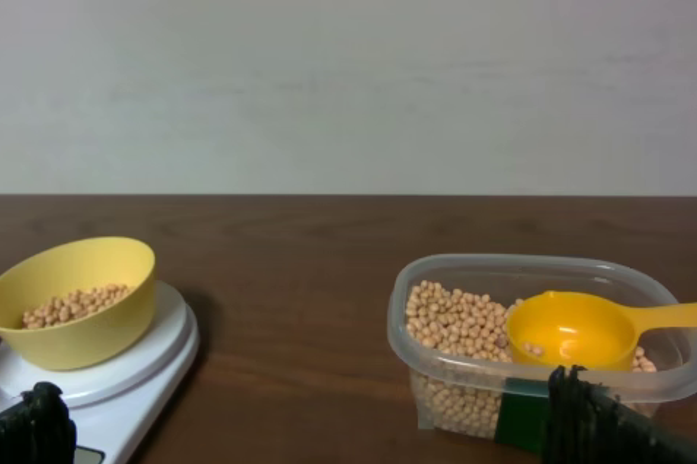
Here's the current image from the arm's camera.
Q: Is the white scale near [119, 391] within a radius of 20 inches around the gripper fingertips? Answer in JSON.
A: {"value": true}
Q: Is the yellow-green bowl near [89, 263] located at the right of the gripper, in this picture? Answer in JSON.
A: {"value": false}
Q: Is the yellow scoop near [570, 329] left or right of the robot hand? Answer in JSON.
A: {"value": "right"}
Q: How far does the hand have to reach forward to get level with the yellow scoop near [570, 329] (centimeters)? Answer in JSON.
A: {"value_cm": 17.6}
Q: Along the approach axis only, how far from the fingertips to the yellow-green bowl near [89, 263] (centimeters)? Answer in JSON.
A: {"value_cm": 27.5}
